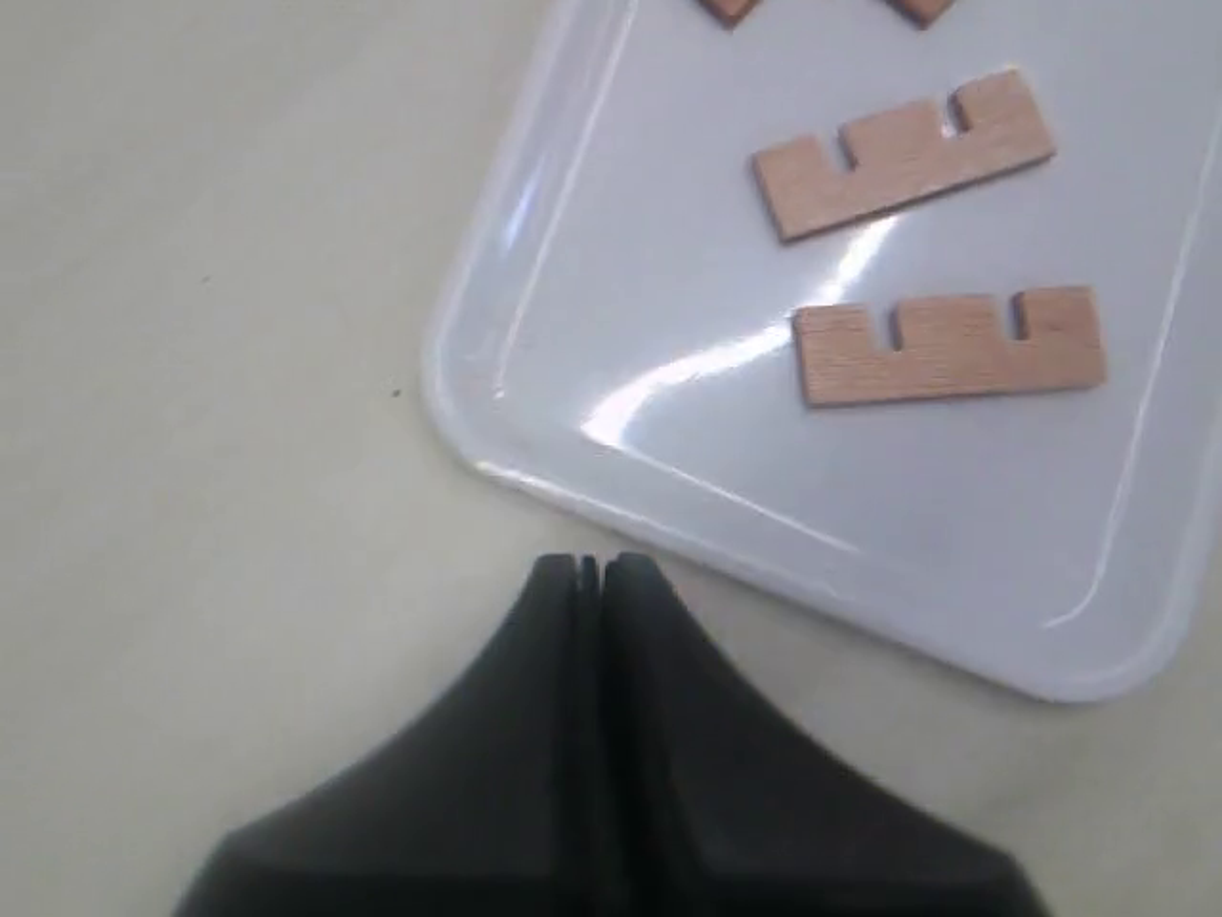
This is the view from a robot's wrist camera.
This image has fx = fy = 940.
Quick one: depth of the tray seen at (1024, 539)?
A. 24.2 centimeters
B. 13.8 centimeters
A. 24.2 centimeters
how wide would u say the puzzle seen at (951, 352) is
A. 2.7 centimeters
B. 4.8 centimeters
A. 2.7 centimeters
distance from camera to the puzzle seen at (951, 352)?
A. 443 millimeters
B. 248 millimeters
B. 248 millimeters
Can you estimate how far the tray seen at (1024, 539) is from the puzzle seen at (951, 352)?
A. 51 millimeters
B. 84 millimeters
A. 51 millimeters
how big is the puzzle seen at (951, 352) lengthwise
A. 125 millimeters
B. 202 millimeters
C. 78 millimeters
C. 78 millimeters
